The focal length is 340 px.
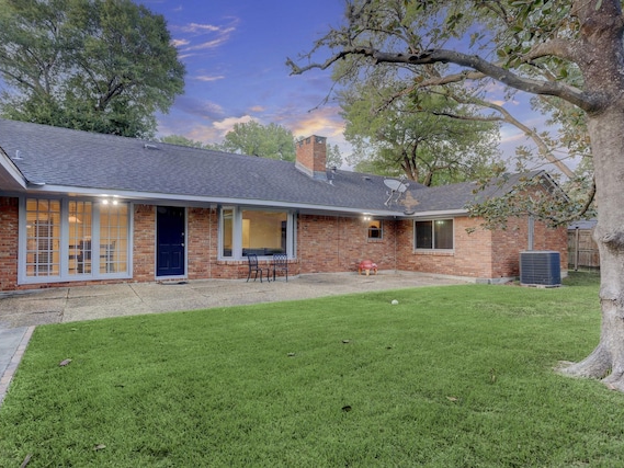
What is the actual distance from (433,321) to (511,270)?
7.88 meters

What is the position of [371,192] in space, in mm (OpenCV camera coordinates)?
(2537, -1803, 14649)

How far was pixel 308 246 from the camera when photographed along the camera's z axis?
1211 cm

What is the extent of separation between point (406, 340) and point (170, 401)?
116 inches

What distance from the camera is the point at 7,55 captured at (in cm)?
1733

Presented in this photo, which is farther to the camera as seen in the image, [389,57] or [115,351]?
[115,351]

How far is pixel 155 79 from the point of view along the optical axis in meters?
21.2

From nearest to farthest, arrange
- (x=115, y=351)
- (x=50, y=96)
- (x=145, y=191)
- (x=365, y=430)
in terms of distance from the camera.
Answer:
(x=365, y=430) → (x=115, y=351) → (x=145, y=191) → (x=50, y=96)

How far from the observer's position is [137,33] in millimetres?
20650

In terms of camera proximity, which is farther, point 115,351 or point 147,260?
point 147,260

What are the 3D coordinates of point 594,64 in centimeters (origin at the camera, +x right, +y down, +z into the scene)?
(261, -157, 322)

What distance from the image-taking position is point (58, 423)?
2318 millimetres

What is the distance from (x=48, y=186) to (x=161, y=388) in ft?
21.5

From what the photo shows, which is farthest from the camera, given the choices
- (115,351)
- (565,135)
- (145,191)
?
(145,191)

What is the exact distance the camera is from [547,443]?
88.9 inches

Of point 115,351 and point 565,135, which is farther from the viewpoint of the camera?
point 565,135

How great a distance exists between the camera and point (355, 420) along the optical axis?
246 cm

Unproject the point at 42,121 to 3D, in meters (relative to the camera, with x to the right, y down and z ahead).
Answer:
(-13.55, -5.67, 16.34)

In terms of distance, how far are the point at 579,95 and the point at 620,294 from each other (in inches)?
71.7

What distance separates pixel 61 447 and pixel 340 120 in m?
24.2

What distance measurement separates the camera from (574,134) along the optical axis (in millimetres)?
4741

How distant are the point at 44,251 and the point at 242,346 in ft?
23.3

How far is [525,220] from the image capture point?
12226mm
